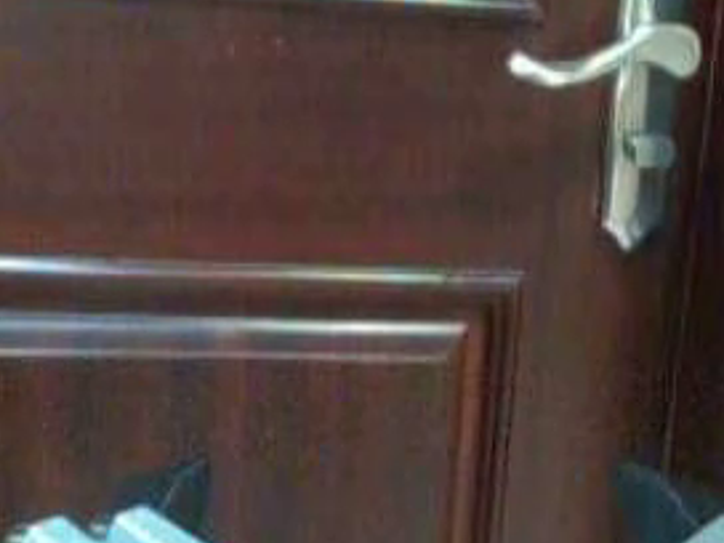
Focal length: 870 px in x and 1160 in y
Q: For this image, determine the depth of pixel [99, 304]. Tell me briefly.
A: Estimated at 55.5 cm.
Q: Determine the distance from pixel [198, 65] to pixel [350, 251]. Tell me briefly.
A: The distance is about 13.2 cm.
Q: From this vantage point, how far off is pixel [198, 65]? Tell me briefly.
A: It's about 52.9 cm away.
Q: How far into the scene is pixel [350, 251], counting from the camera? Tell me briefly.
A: I'd estimate 56.9 cm.
